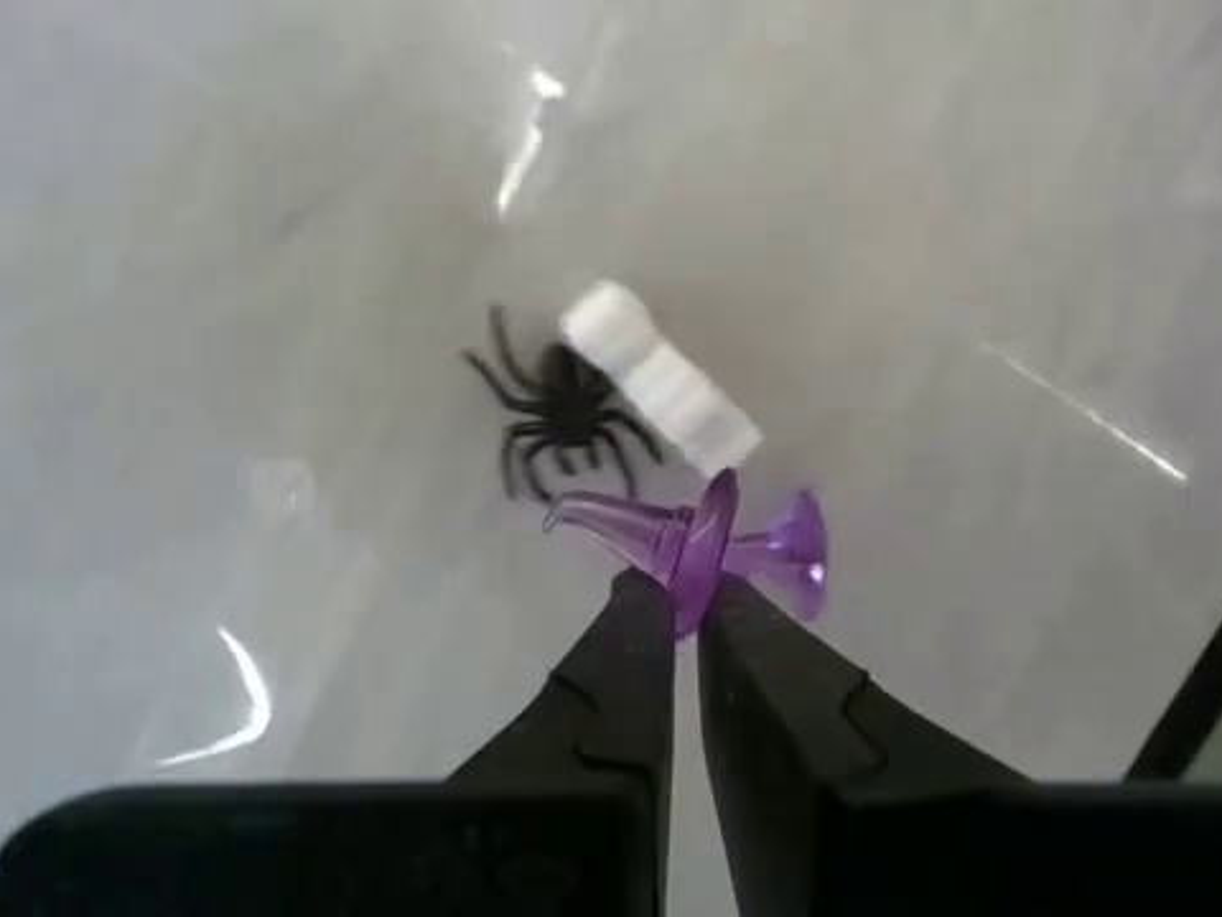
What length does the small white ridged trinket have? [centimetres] around 3.6 cm
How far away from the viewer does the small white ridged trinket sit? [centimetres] About 12.5 cm from the camera.
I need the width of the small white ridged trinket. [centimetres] About 1.1 cm.
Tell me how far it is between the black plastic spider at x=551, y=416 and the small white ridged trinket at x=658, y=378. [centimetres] Looks like 1.9 cm.
